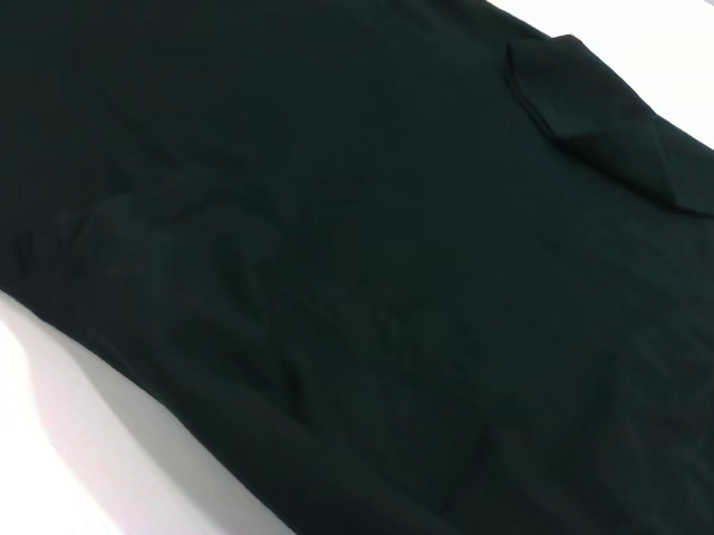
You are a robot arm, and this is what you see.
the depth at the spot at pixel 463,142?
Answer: Around 16.5 in
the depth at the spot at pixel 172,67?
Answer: Around 15.2 in
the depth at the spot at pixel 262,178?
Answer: Around 13.4 in
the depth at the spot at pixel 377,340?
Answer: Around 11.4 in
